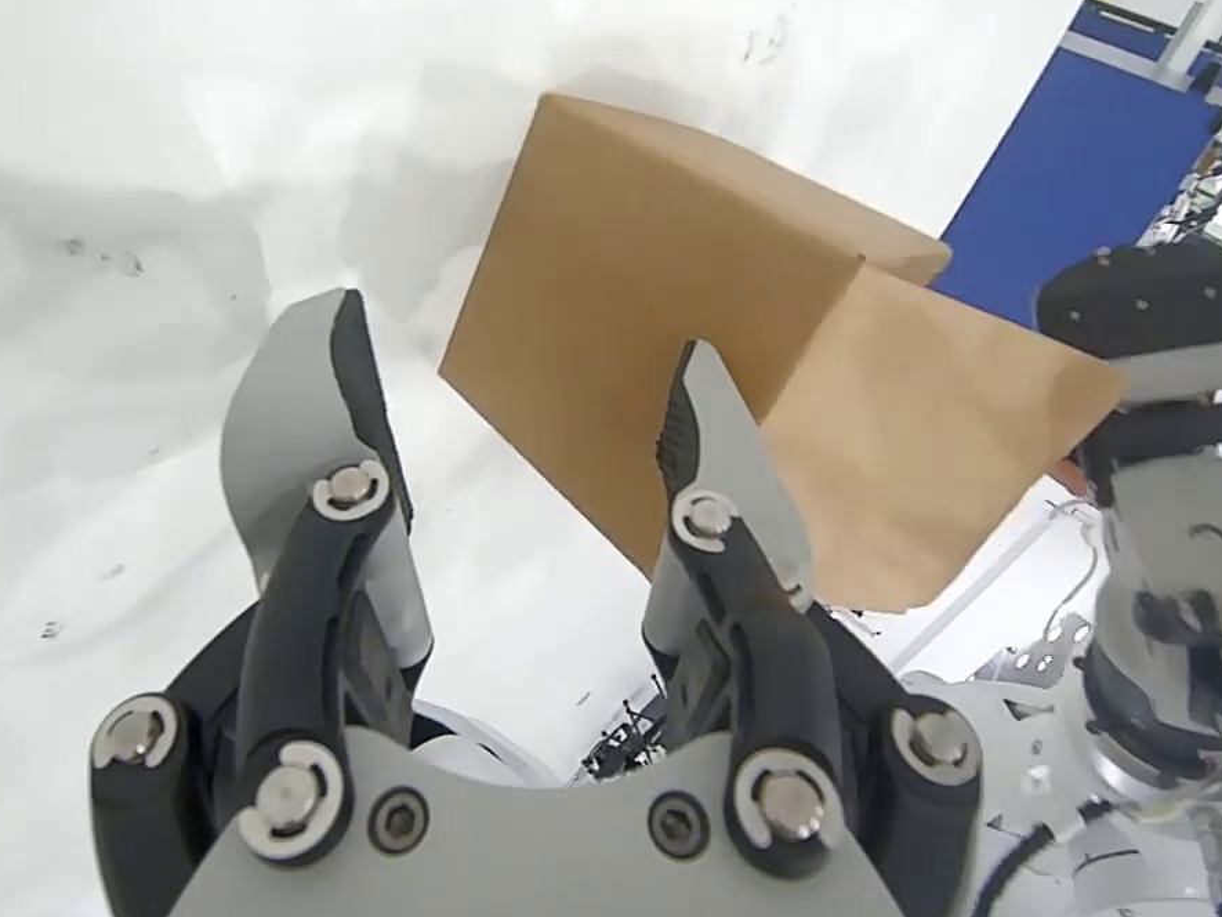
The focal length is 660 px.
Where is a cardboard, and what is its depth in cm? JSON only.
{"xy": [909, 413], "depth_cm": 13.2}
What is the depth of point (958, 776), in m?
0.07
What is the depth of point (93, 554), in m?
0.14
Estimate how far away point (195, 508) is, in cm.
15.1
